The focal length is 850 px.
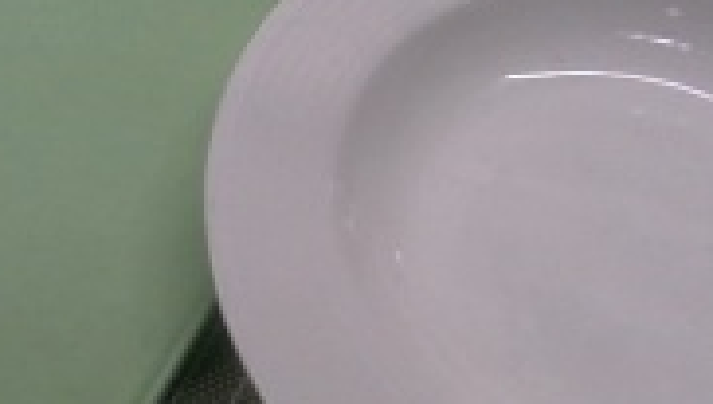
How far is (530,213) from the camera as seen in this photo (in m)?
0.225

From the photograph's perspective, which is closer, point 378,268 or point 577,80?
point 378,268

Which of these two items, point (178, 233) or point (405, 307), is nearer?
point (405, 307)

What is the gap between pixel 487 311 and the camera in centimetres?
20.8

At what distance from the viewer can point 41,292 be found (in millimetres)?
212

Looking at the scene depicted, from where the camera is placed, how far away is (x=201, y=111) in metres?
0.249

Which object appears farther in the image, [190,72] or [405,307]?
[190,72]

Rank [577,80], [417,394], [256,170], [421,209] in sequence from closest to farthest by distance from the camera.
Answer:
1. [417,394]
2. [256,170]
3. [421,209]
4. [577,80]

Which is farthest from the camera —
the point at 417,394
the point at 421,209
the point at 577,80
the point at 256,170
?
the point at 577,80

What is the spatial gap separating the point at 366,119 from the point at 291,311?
0.061 meters

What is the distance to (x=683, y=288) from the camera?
0.711ft

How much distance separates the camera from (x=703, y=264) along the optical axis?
221 mm

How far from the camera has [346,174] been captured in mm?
211

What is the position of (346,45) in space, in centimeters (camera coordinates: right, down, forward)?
(-0.3, -4.1, 22.5)

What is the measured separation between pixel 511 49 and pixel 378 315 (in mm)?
95

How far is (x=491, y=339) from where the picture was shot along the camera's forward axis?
204 mm

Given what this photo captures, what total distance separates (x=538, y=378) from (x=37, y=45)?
7.03 inches

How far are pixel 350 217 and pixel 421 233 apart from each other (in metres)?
0.022

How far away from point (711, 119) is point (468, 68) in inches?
2.66

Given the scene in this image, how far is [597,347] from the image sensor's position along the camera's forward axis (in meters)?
0.206

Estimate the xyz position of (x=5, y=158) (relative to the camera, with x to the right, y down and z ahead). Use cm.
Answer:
(-10.1, -1.2, 23.5)

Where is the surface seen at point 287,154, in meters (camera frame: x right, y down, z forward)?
(-0.017, -0.011, 0.205)

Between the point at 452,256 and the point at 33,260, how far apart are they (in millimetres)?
109
